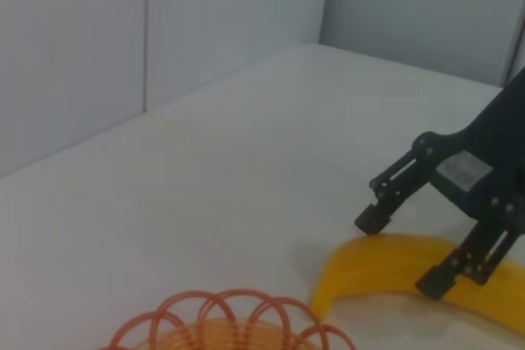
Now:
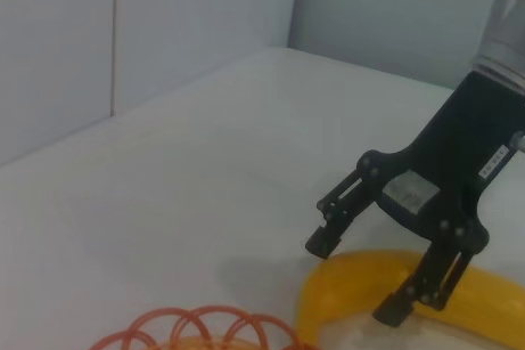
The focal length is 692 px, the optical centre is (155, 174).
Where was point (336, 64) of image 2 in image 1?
[368, 60]
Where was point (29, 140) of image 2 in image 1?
[65, 136]
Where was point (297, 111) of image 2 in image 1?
[328, 106]
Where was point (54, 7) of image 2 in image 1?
[88, 8]
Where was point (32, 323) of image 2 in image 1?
[68, 306]
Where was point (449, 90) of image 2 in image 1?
[482, 84]
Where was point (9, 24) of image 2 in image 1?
[46, 25]
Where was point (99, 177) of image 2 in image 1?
[132, 171]
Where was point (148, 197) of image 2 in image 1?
[179, 190]
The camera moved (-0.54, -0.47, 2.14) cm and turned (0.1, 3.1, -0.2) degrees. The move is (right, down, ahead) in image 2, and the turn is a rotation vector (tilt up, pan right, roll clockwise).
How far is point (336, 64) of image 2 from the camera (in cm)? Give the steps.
Match in image 1: (368, 60)
Lens distortion: small
With the camera's turn undone = (368, 60) rotated by (-0.1, -3.1, 0.2) degrees = (328, 64)
Parallax in x = 328 - 336 = -8 px, too small to triangulate
Depth by eye ≈ 89.1 cm
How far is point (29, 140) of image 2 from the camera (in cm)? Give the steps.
Match in image 1: (65, 136)
Lens distortion: small
With the camera's turn undone = (65, 136) rotated by (-0.1, -3.1, 0.2) degrees = (27, 137)
Parallax in y = 137 - 140 = -3 px, too small to triangulate
Depth by eye ≈ 61.3 cm
